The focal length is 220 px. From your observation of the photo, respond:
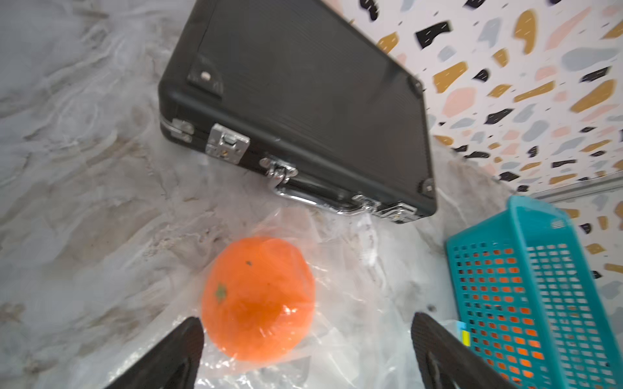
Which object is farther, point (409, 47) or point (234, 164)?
point (409, 47)

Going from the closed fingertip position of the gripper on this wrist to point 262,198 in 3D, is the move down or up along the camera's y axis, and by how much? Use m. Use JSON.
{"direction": "up", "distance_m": 0.054}

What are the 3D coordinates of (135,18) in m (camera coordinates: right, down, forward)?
(-0.155, -0.155, 0.196)

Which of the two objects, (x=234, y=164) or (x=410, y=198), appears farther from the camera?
(x=410, y=198)

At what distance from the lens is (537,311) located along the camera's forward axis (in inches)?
9.40

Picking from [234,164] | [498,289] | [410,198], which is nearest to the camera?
[234,164]

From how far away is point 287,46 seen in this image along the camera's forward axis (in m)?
0.193

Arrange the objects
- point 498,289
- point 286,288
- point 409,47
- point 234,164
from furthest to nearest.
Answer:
point 409,47
point 498,289
point 234,164
point 286,288

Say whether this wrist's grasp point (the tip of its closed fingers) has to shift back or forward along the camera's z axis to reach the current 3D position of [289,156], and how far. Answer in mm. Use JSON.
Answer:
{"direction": "forward", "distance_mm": 77}

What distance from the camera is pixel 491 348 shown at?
27.8cm

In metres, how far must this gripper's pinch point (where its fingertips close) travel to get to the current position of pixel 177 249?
0.125

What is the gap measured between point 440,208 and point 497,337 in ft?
0.581

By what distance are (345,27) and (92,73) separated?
0.242m

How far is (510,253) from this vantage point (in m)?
0.269

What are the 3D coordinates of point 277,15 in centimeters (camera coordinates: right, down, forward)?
(-2.7, -15.8, 19.7)

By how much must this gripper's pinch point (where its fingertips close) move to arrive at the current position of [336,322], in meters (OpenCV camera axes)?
(0.029, 0.062, 0.124)

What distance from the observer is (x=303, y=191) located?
0.219 metres

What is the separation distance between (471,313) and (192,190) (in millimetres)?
383

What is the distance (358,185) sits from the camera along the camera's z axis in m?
0.205

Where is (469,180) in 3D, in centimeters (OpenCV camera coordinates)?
(33.3, -4.3, 45.1)

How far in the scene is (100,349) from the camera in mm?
135

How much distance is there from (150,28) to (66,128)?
0.374 ft

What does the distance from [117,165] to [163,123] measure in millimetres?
46

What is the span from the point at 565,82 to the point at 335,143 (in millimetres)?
424

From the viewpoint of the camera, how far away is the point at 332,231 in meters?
0.243

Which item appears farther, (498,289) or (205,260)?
(498,289)

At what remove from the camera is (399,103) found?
26.8 cm
